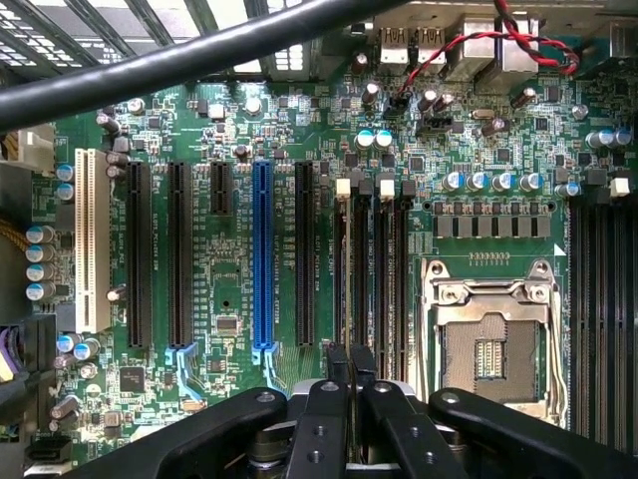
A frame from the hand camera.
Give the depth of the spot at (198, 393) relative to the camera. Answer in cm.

19.9 centimeters

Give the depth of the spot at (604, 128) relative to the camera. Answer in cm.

20.7 centimeters

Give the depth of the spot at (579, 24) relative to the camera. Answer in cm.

18.2 centimeters

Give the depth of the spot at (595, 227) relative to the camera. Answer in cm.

20.4 centimeters

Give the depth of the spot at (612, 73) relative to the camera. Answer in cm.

20.7 centimeters

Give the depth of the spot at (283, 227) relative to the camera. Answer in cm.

20.0 centimeters

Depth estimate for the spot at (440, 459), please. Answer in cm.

7.1 centimeters

